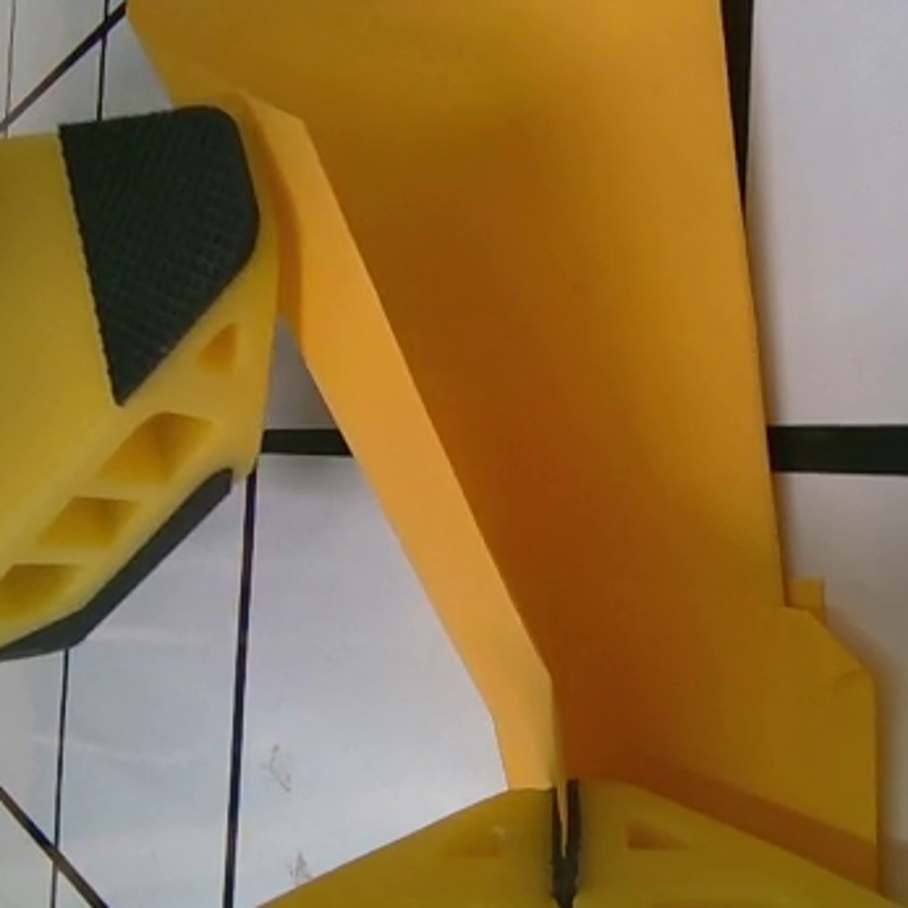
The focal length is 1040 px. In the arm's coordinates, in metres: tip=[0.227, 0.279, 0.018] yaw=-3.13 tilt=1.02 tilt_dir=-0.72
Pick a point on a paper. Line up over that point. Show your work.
Paper: pixel (571, 349)
Going straight down, the gripper lands at: (649, 829)
Error right in the image ≈ 0.001 m
Error up in the image ≈ 0.046 m
Image right, in the arm's axes = (cos(yaw), sin(yaw)) = (cos(-3.13), sin(-3.13)) = (-1.000, -0.012)
Image up, in the arm's axes = (-sin(yaw), cos(yaw)) = (0.012, -1.000)
Move = error right · image right + error up · image up = 0.001 · (-1.000, -0.012) + 0.046 · (0.012, -1.000) = (0.000, -0.046) m
New position = tip + move = (0.227, 0.279) + (0.000, -0.046) = (0.227, 0.233) m
Distance to move = √(0.000² + (-0.046)²) = 0.046 m
Lined up before the move (within 0.02 m)? 0.046 ≥ 0.02, so no
